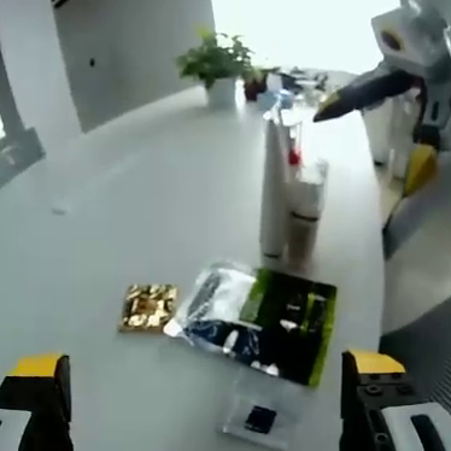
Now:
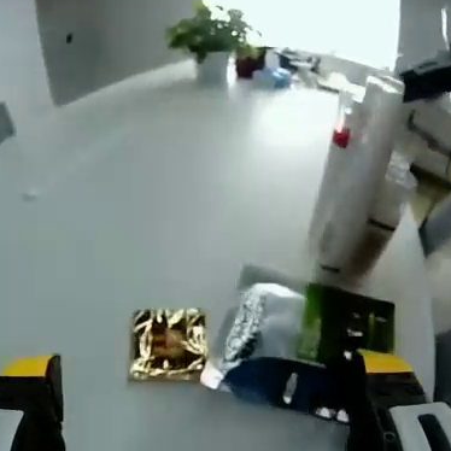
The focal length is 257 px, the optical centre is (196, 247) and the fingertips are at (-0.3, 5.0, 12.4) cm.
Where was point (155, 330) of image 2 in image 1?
[140, 298]
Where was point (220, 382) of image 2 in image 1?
[178, 333]
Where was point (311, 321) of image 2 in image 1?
[254, 295]
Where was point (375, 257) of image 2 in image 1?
[308, 245]
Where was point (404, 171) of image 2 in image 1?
[323, 171]
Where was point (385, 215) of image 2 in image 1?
[303, 208]
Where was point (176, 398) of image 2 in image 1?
[149, 343]
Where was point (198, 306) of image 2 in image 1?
[172, 283]
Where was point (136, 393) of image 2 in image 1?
[124, 341]
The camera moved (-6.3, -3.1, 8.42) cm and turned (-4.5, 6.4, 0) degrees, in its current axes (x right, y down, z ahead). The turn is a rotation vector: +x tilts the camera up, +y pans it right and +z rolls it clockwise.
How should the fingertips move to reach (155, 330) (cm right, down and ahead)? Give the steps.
In image 1: (140, 298)
Lens distortion: small
Corrected for the turn = (140, 298) rotated by (4.5, -6.4, 0) degrees = (110, 279)
Disparity in y = 279 - 330 = -51 px
Pixels from centre = 279 - 247 = 32 px
Depth = (focal length * move down - pixels from centre * move ahead) / disparity = (257 * (-3.1) - 32 * 8.42) / (-51) = (-796.7 - 269.44) / (-51) = -1066.14 / (-51) = 20.9 cm
Right of the camera: about -3.5 cm
Down from the camera: about 7.1 cm
Offset = (right, down, depth) - fingertips = (-3.5, 7.1, 20.9) - (-0.3, 5.0, 12.4) = (-3.2, 2.1, 8.5) cm
Would the fingertips close on that exact spot? no
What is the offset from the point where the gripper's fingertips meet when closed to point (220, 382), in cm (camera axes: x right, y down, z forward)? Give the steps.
In image 1: (178, 333)
Lens distortion: too large to triangulate
Estimated depth: about 16.9 cm
Right of the camera: about 1.8 cm
Down from the camera: about 9.9 cm
Offset = (right, down, depth) - fingertips = (1.8, 9.9, 16.9) - (-0.3, 5.0, 12.4) = (2.1, 4.9, 4.5) cm
Would the fingertips close on that exact spot? no
